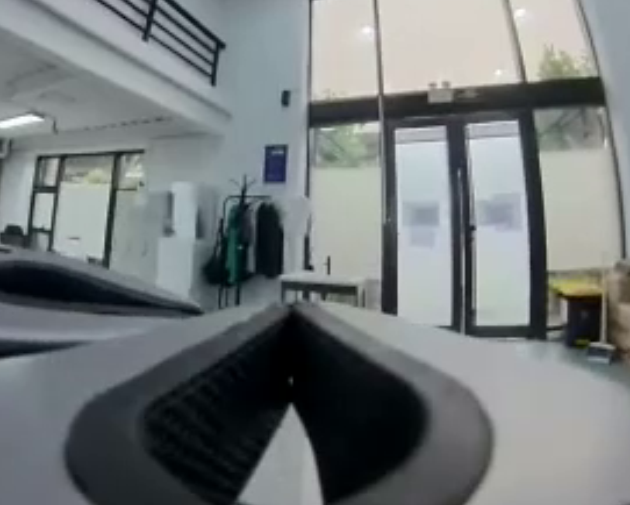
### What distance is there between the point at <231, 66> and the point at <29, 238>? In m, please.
4.88 m

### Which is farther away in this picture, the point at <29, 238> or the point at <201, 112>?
The point at <29, 238>

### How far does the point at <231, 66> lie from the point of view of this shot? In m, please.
4.29 m

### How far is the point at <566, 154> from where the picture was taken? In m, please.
3.48 m

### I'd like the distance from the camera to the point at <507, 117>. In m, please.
3.61 m

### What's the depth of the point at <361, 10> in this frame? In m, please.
3.95 m

